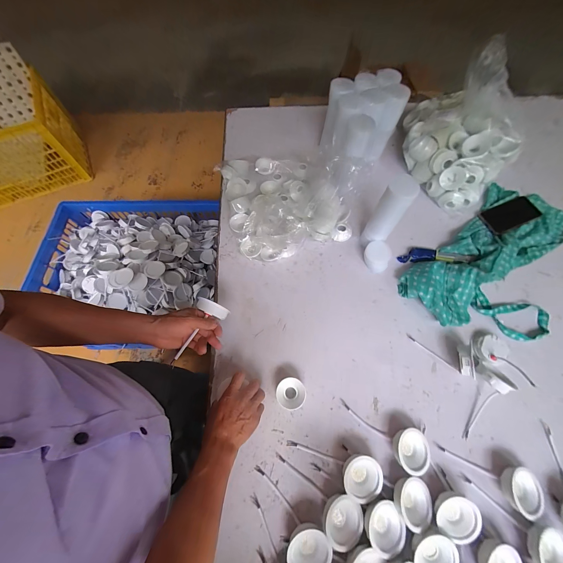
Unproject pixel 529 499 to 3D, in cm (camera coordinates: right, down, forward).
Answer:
(43.0, 37.8, 41.9)

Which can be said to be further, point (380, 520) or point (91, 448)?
point (380, 520)

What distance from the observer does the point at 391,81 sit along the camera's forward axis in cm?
59.4

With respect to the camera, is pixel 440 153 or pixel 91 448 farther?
pixel 440 153

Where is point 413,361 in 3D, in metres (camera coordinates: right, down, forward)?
(0.292, 0.176, 0.535)

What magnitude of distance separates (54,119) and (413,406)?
101.36 inches

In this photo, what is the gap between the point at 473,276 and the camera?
537mm

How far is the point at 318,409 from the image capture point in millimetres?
499

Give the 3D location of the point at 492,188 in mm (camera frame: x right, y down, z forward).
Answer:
(605, -266, 693)

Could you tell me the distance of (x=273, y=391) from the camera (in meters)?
0.509

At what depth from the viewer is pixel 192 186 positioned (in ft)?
5.921

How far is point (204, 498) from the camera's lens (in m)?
0.321

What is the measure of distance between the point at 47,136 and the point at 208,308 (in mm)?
1926

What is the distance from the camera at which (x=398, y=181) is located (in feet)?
2.160

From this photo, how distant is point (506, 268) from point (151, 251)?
112.2cm

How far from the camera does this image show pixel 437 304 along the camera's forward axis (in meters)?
0.533

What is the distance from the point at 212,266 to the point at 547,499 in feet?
3.684

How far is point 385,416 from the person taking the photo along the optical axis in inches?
19.37

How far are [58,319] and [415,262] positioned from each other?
72.6 cm

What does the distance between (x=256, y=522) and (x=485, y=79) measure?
3.414 ft

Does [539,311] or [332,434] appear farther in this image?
[539,311]

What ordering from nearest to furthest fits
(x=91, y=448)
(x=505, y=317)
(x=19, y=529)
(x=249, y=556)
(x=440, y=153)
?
(x=19, y=529) → (x=91, y=448) → (x=249, y=556) → (x=505, y=317) → (x=440, y=153)

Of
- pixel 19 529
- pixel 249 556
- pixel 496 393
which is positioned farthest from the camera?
pixel 496 393
